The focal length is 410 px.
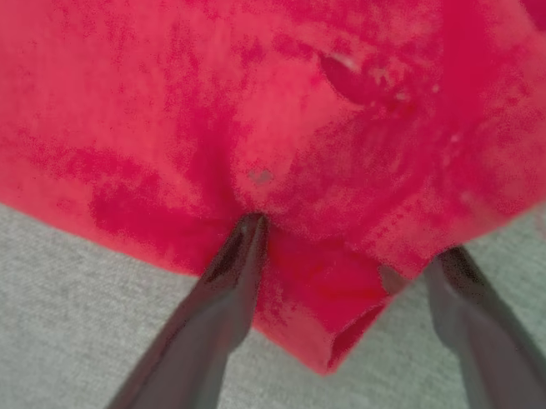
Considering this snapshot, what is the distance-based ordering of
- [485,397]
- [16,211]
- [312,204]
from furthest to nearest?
[16,211] > [312,204] > [485,397]

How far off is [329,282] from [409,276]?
0.72 inches

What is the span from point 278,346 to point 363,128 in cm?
6.1

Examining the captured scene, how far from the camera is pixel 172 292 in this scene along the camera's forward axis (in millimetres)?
108

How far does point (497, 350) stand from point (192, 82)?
3.01 inches

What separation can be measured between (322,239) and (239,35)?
46mm

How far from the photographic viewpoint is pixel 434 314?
8.4 cm

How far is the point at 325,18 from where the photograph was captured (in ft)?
0.241

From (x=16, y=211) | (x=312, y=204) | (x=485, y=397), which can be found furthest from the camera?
(x=16, y=211)

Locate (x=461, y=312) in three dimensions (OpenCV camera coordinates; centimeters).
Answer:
(3.6, 2.1, 7.4)

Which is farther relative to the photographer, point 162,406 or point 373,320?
point 373,320

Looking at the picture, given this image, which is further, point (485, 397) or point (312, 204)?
point (312, 204)

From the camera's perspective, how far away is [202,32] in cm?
8.1

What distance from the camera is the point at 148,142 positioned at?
0.300 ft

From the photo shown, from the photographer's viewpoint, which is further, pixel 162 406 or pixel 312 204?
pixel 312 204

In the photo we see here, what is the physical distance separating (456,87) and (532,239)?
3.6 centimetres

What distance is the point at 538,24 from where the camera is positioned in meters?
0.065

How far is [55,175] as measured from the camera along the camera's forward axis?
0.330 feet

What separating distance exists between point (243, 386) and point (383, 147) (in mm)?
77

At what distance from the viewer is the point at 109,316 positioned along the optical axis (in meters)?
0.117

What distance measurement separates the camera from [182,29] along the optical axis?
8.2cm

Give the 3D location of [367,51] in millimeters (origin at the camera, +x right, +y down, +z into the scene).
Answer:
(17, -29, 74)

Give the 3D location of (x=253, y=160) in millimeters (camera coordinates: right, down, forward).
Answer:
(-4, -9, 86)
